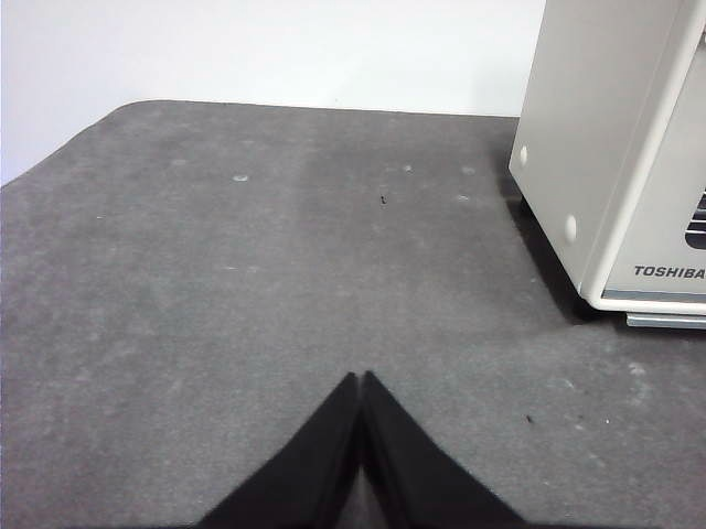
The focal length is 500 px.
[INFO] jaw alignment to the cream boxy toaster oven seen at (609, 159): Right 14 cm and up 3 cm
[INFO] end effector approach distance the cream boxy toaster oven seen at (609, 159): 17 cm
